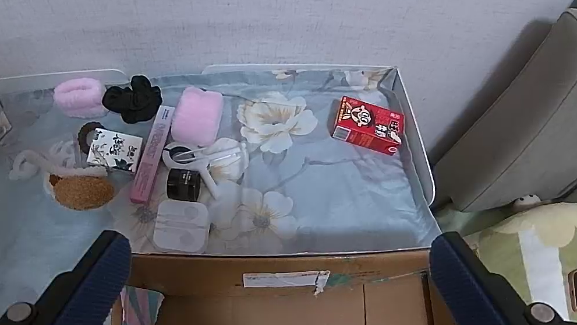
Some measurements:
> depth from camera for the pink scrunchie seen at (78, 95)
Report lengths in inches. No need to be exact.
16
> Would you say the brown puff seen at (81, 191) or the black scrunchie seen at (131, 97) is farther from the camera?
black scrunchie
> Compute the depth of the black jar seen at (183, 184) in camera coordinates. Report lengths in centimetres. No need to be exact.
38
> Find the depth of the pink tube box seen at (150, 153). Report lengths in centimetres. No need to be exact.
41
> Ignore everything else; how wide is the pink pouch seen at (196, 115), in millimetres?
59
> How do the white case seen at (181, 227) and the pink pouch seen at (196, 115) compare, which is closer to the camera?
white case
